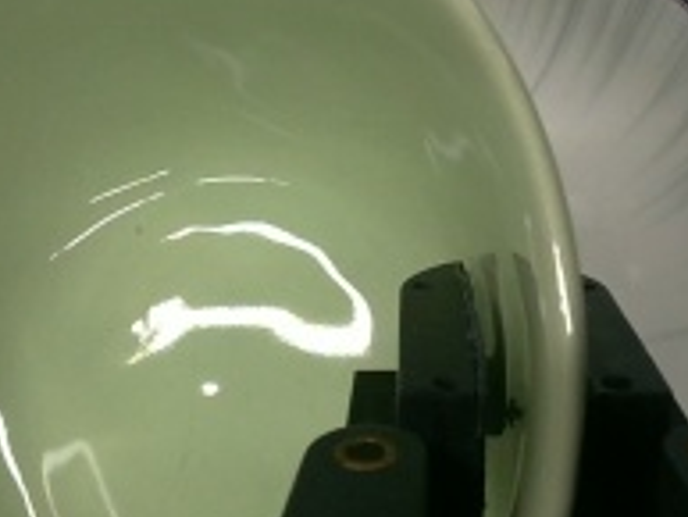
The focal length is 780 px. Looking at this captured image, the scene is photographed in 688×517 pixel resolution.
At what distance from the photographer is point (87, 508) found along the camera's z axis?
121 mm

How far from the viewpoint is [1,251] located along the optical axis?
121 mm

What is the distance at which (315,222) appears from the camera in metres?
0.121

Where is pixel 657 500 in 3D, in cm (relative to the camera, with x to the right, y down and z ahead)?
(2.8, 2.2, 6.6)

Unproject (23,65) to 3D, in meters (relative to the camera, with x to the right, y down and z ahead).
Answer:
(-0.042, -0.025, 0.107)

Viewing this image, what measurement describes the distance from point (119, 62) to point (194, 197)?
25 millimetres

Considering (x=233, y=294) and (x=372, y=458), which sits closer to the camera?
(x=372, y=458)

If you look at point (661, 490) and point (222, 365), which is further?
point (222, 365)

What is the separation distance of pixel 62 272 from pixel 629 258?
9.0cm

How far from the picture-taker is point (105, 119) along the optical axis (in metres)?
0.117

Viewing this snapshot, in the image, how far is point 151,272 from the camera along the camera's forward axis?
12.7 cm

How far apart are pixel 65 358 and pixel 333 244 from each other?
45 mm

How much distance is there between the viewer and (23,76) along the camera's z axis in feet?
0.355

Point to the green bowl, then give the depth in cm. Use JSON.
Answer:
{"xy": [87, 265], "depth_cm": 12.7}

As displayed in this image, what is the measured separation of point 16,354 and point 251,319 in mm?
36

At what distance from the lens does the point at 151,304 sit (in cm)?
12.6

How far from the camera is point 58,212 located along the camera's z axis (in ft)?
0.410
